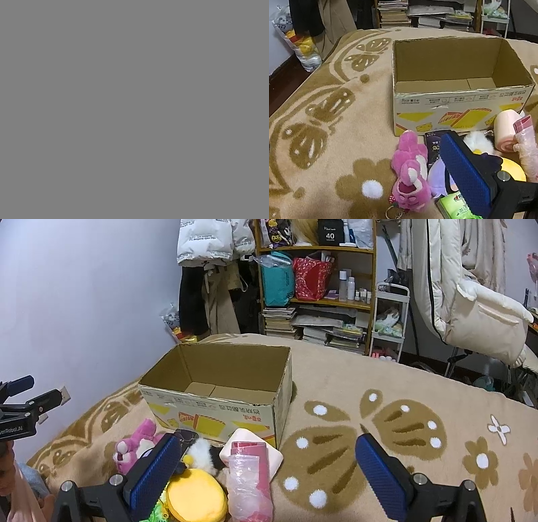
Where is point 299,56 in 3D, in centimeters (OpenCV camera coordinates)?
(-69.0, -34.8, 117.9)

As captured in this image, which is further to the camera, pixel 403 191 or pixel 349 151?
pixel 349 151

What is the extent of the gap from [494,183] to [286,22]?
1.26 meters

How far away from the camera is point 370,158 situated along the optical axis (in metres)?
0.34

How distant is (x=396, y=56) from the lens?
0.40 meters

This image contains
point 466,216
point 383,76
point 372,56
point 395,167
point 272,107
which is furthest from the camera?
point 272,107

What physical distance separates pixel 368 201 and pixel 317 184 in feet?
0.29

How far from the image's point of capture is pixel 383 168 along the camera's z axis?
12.73 inches

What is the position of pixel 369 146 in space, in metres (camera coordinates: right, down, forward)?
(-0.059, 0.068, 0.354)

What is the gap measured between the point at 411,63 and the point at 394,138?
6.29 inches

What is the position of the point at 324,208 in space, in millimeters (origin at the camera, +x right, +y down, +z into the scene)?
(-108, 155, 262)

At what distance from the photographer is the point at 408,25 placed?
4.096ft

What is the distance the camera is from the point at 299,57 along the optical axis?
1195 millimetres

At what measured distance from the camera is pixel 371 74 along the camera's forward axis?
480mm

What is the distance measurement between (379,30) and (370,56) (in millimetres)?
197

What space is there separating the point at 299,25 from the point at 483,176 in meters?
1.23

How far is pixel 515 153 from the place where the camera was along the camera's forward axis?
333 millimetres

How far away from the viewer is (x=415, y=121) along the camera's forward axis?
332 mm

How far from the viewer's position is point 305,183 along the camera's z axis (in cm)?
28.9

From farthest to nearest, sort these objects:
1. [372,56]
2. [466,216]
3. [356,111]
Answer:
[372,56]
[356,111]
[466,216]

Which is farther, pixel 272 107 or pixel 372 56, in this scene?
pixel 272 107

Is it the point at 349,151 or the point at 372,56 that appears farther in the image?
the point at 372,56

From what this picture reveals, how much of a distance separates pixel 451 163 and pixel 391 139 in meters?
0.27
